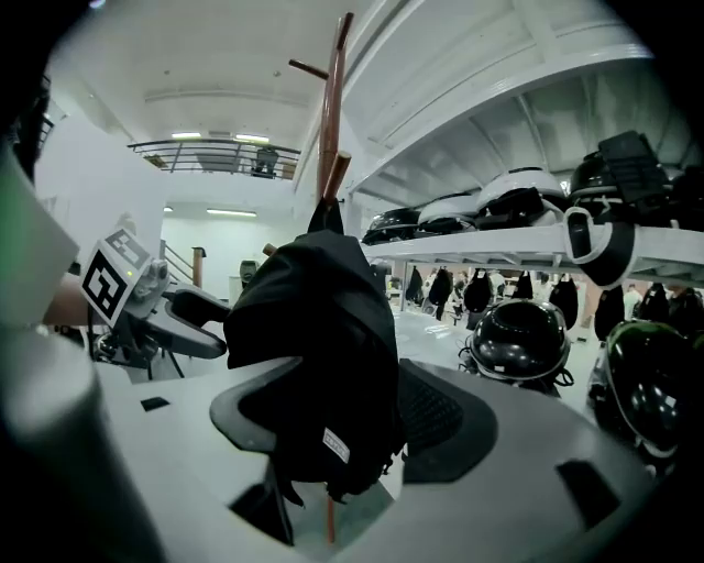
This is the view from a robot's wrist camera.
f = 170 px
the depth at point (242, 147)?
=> around 9.2 feet
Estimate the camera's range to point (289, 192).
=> around 11.3 feet
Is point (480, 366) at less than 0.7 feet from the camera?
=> no
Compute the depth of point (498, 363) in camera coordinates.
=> around 1.1 feet
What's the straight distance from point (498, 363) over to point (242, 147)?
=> around 16.2 feet
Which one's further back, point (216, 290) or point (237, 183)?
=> point (216, 290)
